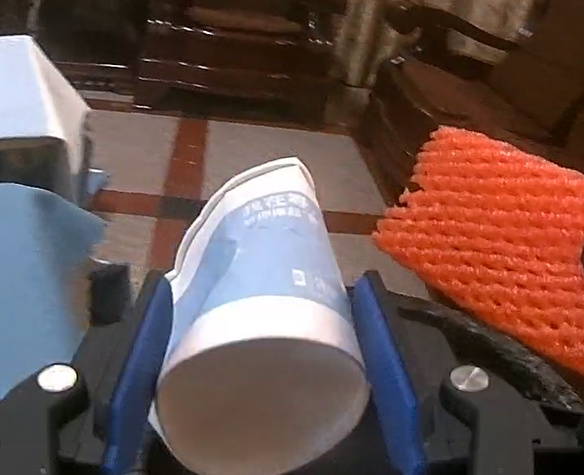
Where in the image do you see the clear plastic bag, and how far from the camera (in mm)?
This photo doesn't show any clear plastic bag.
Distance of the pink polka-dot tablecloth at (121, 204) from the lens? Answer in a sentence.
This image doesn't seem to have a pink polka-dot tablecloth in it.
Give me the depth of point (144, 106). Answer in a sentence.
The distance between the lens and point (144, 106) is 1921mm.
